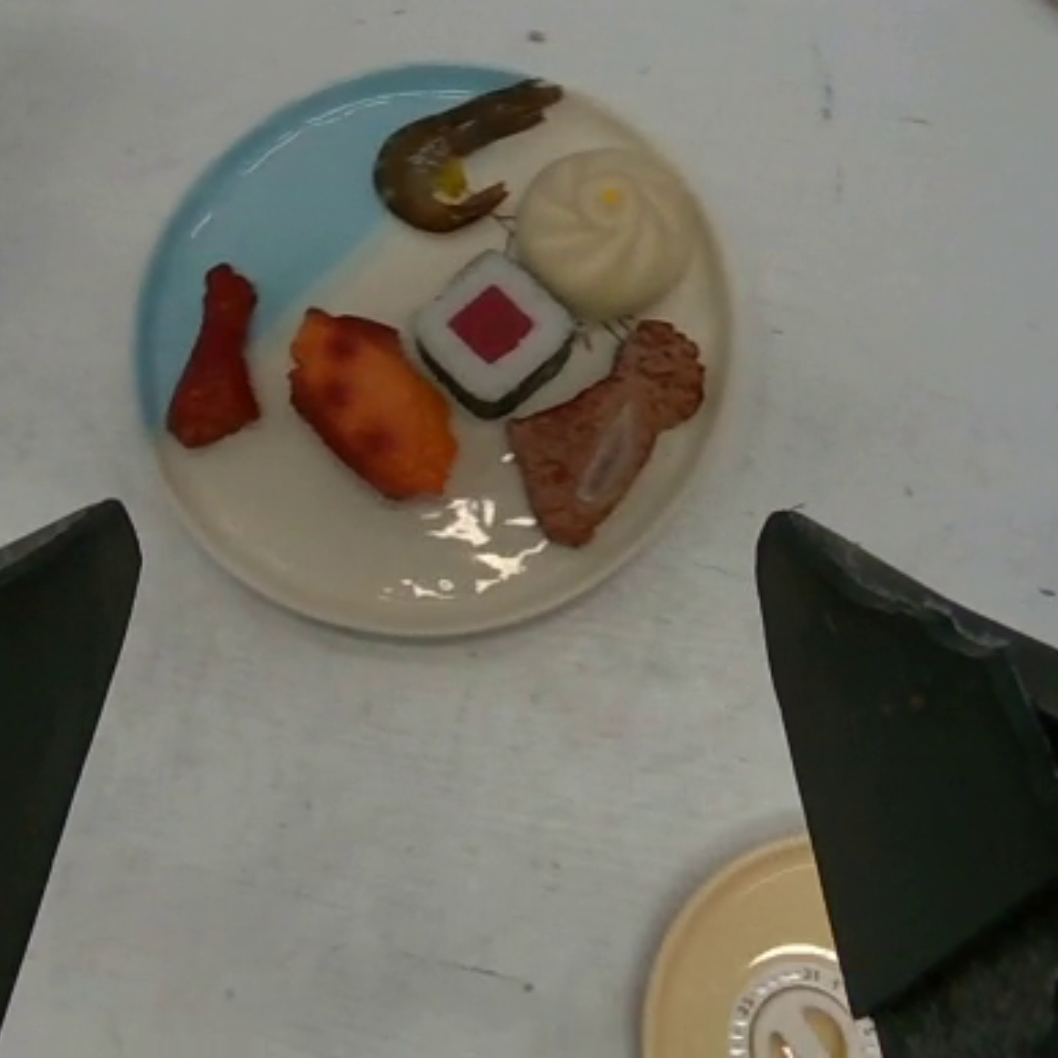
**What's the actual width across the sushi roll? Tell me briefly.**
Somewhere near 4 cm.

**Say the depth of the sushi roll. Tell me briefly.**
About 34 cm from the camera.

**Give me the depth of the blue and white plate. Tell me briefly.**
Around 39 cm.

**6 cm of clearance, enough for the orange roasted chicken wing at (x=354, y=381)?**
Yes.

